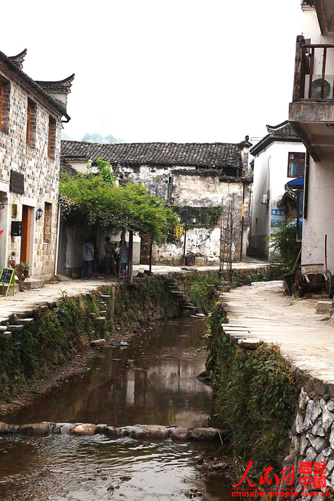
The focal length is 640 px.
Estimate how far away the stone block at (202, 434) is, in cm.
845.3
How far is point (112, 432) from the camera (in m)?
8.539
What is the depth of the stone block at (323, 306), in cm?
1186.7
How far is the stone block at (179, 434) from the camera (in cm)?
856.2
